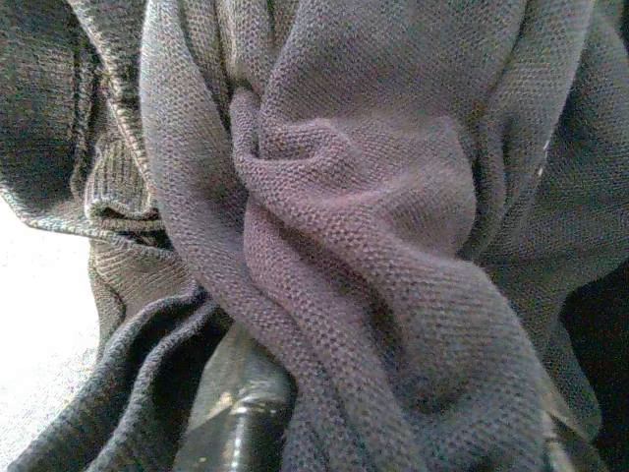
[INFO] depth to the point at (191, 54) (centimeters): 7
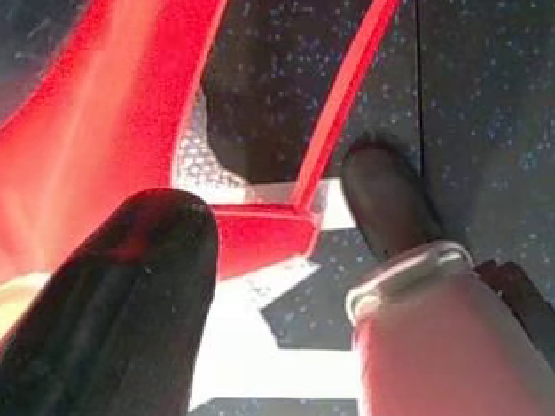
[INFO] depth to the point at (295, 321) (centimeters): 70
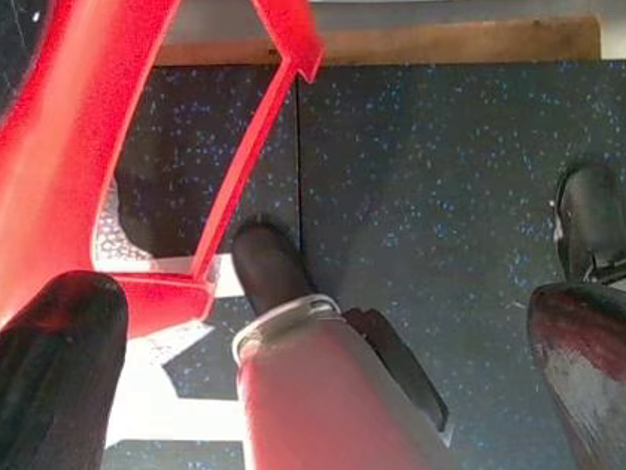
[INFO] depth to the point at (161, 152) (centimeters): 64
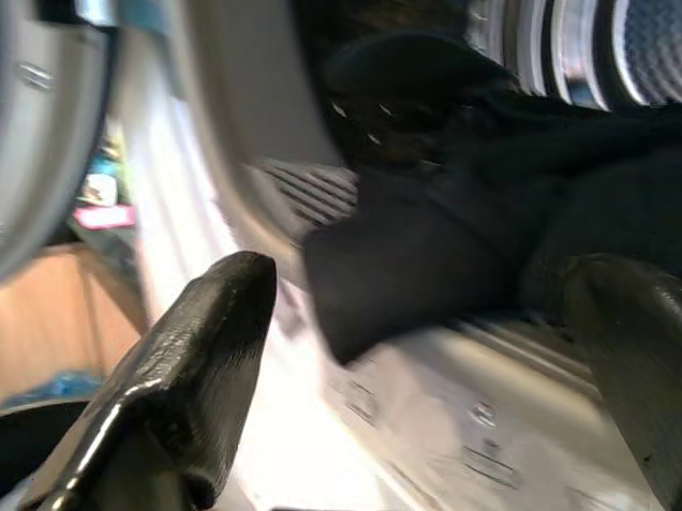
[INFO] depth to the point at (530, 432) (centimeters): 14
